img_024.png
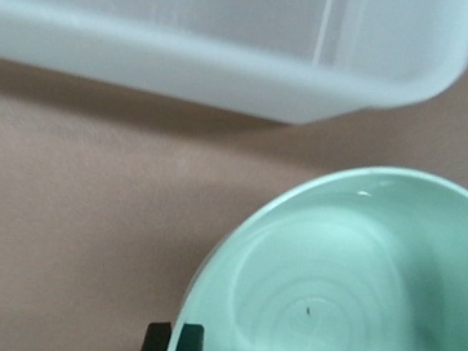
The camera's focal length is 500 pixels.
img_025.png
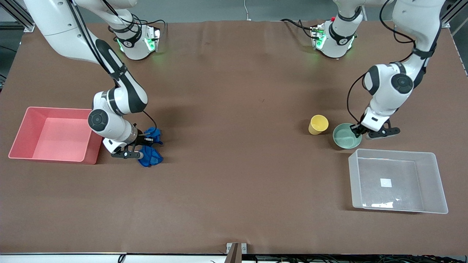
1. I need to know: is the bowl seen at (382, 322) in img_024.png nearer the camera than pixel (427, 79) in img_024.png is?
No.
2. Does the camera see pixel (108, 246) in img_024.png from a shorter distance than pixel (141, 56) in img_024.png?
No.
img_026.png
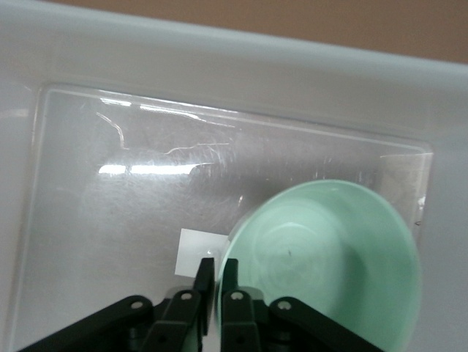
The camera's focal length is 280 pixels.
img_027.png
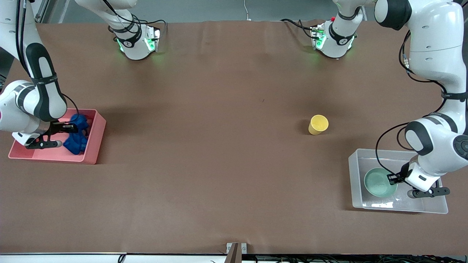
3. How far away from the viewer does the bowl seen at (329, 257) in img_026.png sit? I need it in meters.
Roughly 0.196 meters.
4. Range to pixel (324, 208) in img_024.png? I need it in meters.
Roughly 0.175 meters.
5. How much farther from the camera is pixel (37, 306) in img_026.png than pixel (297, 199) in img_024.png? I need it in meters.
0.056 meters.
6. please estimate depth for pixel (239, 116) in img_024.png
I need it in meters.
Roughly 0.206 meters.
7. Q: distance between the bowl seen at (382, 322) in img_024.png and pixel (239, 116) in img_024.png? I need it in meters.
Roughly 0.096 meters.
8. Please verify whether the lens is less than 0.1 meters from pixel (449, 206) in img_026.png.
No.
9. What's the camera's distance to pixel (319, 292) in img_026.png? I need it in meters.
Roughly 0.198 meters.
